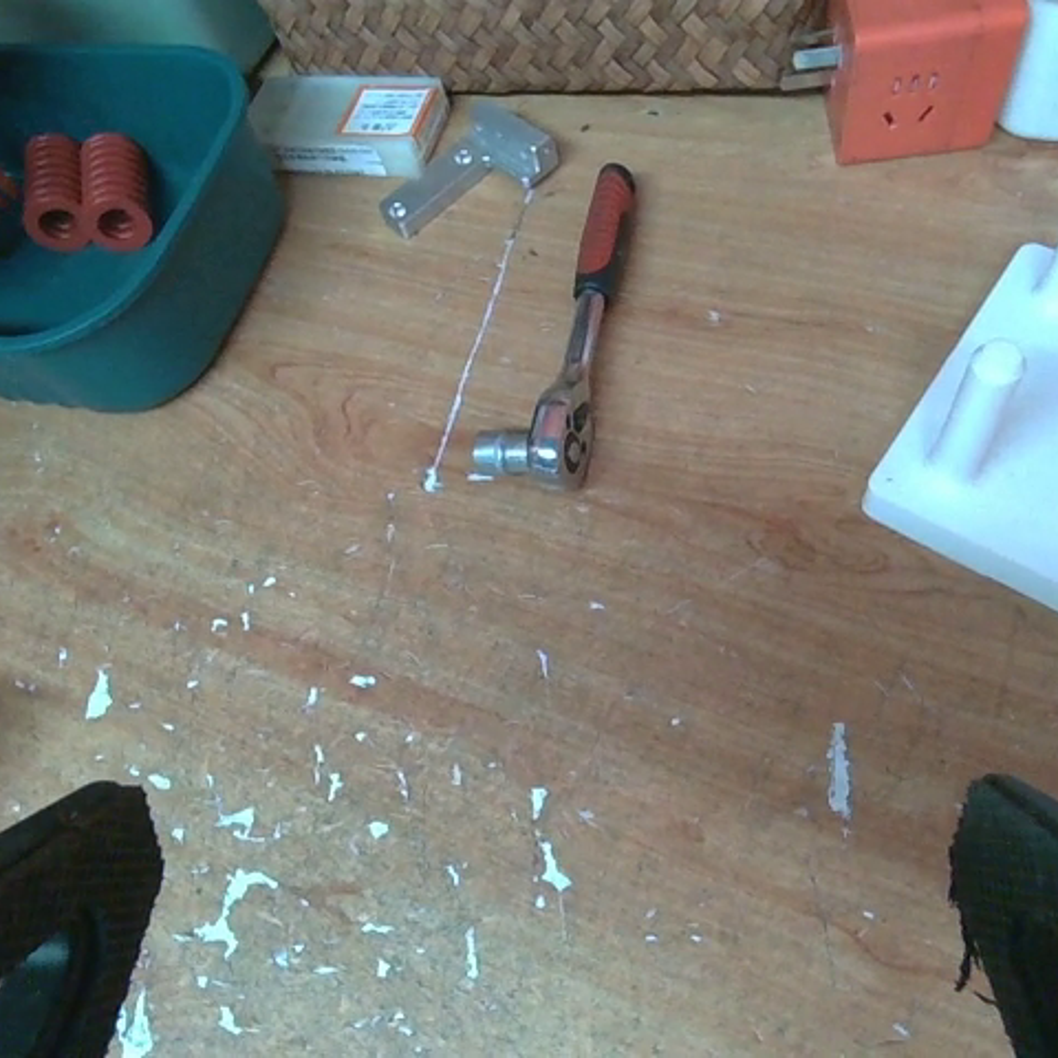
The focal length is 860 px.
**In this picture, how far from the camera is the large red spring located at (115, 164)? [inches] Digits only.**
15.8

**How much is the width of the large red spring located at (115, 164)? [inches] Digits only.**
1.1

